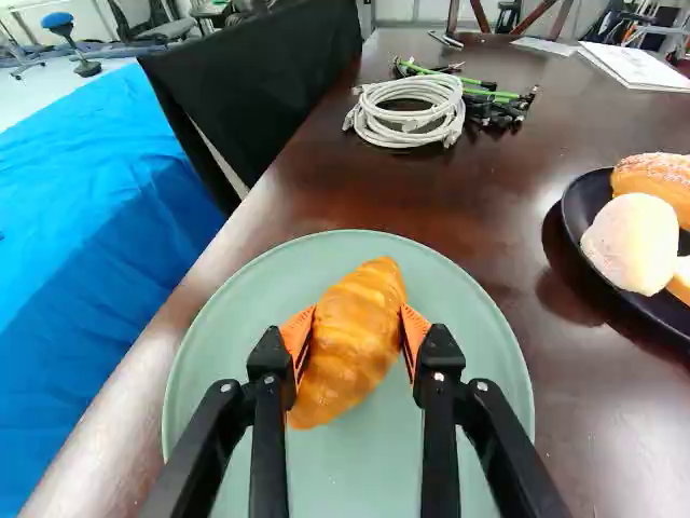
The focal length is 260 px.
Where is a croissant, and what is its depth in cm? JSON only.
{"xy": [353, 341], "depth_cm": 15.3}
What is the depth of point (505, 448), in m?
0.09
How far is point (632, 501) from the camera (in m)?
0.15
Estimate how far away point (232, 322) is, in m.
0.21
